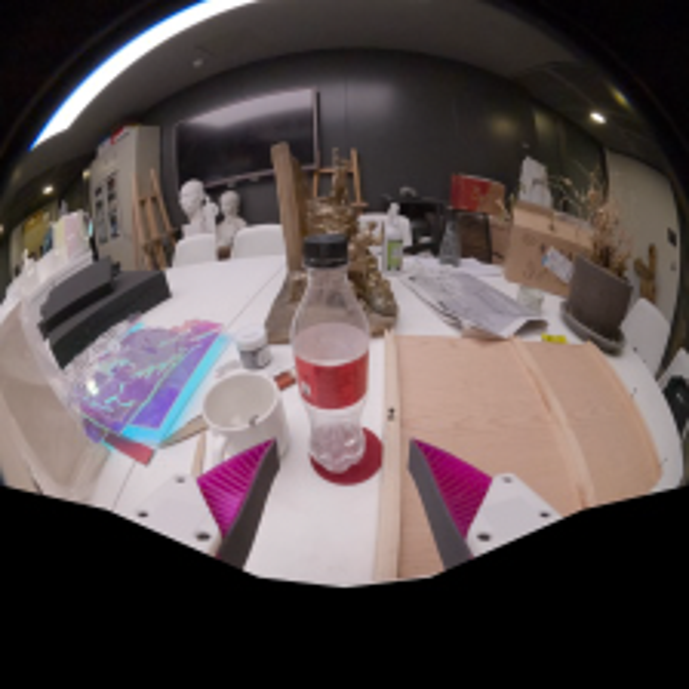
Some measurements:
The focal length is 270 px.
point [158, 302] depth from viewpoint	715 mm
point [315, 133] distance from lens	1762 mm
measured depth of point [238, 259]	1103 mm
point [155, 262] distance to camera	2141 mm
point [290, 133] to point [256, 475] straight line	2534 mm
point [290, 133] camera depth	1754 mm
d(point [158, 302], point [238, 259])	476 mm
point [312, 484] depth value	267 mm
